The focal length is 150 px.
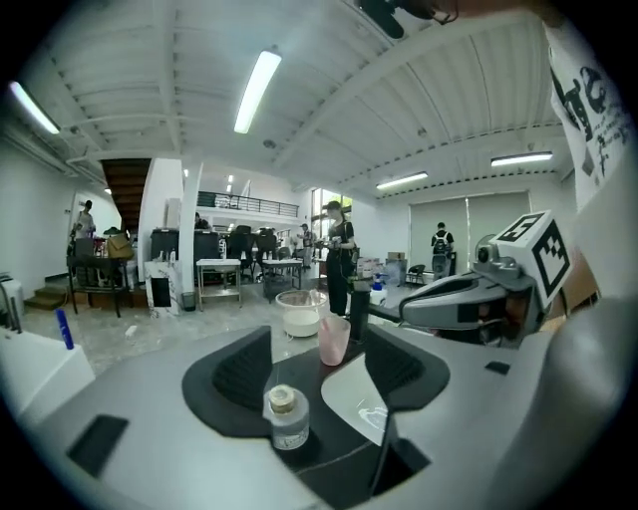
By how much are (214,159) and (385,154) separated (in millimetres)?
3517

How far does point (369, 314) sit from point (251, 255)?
10.662ft

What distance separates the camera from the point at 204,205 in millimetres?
7079

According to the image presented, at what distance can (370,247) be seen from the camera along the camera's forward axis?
5999 millimetres

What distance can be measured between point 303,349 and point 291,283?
199.1 centimetres

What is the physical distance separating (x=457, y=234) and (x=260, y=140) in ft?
18.84

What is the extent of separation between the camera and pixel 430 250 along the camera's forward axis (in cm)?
437.2

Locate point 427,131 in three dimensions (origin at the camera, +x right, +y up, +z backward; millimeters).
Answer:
(1831, 2062, -1811)

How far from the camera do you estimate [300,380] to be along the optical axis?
292 mm

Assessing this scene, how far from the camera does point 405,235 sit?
4899 millimetres

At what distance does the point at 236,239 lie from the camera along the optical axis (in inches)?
114.16

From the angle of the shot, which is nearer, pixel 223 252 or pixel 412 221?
pixel 223 252

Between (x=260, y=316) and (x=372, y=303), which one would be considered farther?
(x=260, y=316)

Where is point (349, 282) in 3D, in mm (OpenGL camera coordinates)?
(438, -430, -2141)

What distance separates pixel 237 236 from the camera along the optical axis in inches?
114.21

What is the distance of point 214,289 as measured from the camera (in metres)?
2.56

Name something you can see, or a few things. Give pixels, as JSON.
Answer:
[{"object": "bottle", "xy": [286, 418]}]

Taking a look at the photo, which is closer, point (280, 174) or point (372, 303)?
point (372, 303)
